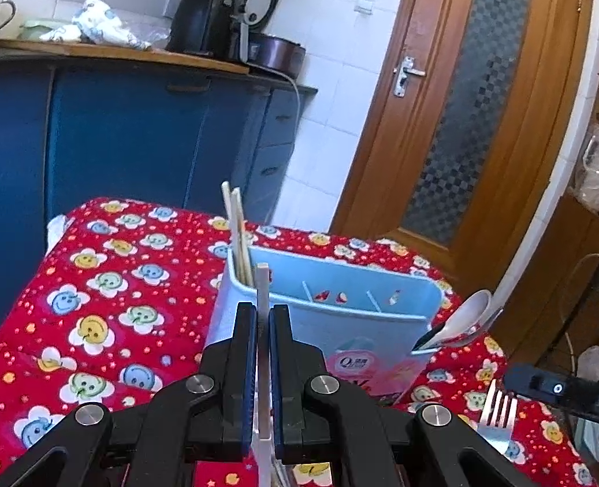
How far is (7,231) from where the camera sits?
46.8 cm

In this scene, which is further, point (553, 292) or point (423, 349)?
point (553, 292)

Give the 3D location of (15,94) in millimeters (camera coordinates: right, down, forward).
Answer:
(-428, -222, 378)

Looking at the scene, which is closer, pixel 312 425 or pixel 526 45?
pixel 312 425

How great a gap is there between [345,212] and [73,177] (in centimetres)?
123.4

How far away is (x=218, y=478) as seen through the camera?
195 millimetres

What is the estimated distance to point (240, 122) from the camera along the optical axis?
108.0 centimetres

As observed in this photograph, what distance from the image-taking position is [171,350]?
0.951ft

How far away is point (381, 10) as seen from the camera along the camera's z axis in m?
1.283

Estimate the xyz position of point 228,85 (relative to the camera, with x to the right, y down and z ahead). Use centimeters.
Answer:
(-19.4, -44.3, 91.8)

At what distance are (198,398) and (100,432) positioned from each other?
0.024 meters

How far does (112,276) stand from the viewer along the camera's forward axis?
33.1 centimetres

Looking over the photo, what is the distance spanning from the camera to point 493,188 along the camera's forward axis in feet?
4.501

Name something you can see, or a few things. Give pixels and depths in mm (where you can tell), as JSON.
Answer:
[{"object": "fork", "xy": [497, 412]}, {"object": "counter", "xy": [139, 51], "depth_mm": 547}, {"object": "white chopstick", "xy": [263, 404]}, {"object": "blue caddy", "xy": [332, 323], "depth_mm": 229}]

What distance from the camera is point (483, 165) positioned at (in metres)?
1.360

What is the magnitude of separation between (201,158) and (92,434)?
0.985m

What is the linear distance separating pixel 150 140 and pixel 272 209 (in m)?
1.028

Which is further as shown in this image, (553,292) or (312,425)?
(553,292)
